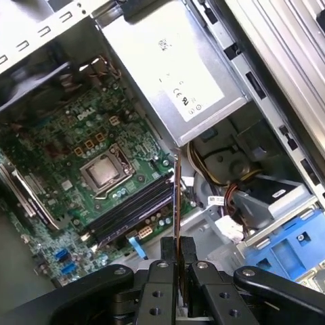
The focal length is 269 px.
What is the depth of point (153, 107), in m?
0.244
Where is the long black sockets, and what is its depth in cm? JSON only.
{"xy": [130, 209], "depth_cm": 38.6}
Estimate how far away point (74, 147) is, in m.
0.388
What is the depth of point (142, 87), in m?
0.243
